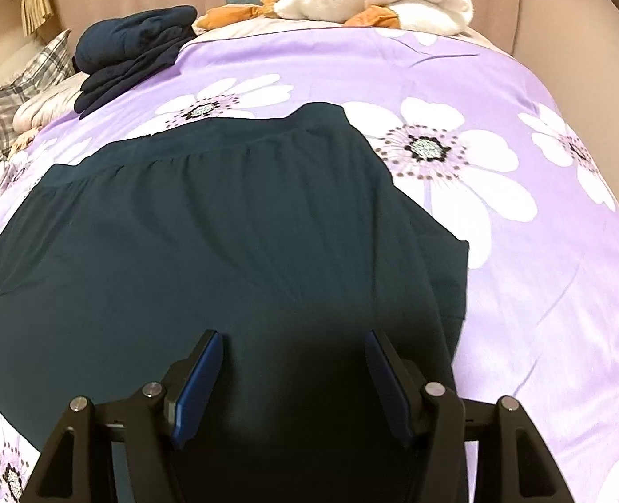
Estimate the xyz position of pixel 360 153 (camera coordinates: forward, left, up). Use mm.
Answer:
(184, -37, 70)

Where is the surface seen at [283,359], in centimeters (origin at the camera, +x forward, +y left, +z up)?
(11.5, 1.1, -4.8)

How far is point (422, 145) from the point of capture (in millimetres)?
237

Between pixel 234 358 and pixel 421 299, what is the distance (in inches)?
3.68

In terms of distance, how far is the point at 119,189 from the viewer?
0.195 m

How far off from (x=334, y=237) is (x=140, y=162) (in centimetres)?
20.5

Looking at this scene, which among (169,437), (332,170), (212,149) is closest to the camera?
(169,437)

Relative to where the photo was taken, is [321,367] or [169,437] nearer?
[169,437]

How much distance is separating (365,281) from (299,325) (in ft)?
0.128

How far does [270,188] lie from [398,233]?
8.5 cm

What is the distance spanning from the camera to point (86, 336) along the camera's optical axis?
0.122 metres

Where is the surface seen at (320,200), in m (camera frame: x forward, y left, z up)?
(0.163, -0.007, 0.031)

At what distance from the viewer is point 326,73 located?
36.3cm

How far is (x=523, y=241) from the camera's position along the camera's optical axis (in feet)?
0.551

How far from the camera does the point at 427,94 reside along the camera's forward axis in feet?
1.024

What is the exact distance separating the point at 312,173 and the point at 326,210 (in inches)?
1.39

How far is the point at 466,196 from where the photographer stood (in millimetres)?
197

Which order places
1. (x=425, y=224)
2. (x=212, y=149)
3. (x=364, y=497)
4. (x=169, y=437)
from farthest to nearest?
(x=212, y=149), (x=425, y=224), (x=364, y=497), (x=169, y=437)

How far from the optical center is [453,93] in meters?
0.318

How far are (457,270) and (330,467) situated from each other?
0.119 metres

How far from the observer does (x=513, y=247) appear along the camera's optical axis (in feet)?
0.545

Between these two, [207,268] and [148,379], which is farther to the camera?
[207,268]

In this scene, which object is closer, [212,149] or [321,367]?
[321,367]
